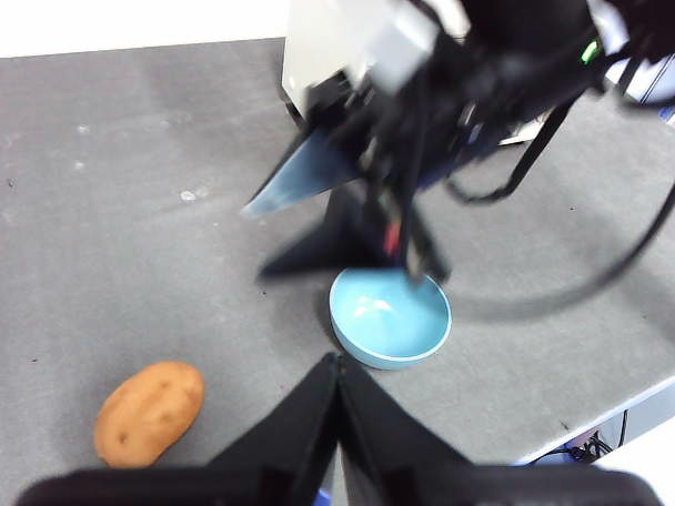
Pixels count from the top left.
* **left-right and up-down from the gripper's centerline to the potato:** 143 millimetres left / 168 millimetres down
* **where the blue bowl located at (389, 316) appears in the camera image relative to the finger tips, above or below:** Above
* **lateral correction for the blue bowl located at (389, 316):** Right
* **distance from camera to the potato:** 384 millimetres
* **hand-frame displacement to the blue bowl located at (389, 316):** 55 millimetres right / 167 millimetres down / 379 millimetres forward
